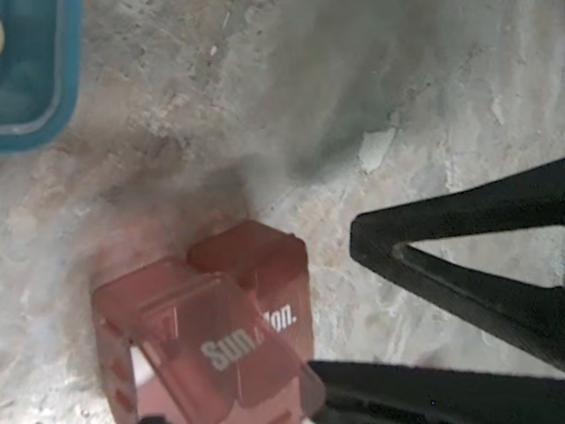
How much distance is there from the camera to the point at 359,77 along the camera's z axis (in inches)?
7.92

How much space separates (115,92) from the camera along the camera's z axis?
0.142 meters

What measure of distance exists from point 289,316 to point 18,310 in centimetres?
7.0

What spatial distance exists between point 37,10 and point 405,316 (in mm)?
185

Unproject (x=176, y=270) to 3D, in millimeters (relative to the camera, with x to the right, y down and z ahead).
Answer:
(-29, 14, 162)

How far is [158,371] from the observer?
5.36 inches

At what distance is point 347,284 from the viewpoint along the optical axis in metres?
0.222

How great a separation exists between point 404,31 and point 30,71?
5.51 inches

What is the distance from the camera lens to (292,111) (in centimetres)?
18.4

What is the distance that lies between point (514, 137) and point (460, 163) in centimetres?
4.4

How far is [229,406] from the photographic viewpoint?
0.134 metres

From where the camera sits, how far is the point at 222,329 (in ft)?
0.479

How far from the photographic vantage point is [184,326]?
0.145 meters

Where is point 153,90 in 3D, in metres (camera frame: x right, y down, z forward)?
(-0.034, -0.030, 0.150)

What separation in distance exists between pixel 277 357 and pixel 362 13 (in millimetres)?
111

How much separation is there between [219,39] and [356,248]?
0.237 feet

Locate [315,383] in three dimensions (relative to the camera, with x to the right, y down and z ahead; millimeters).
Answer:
(7, 34, 142)

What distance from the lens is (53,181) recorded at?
0.138 m
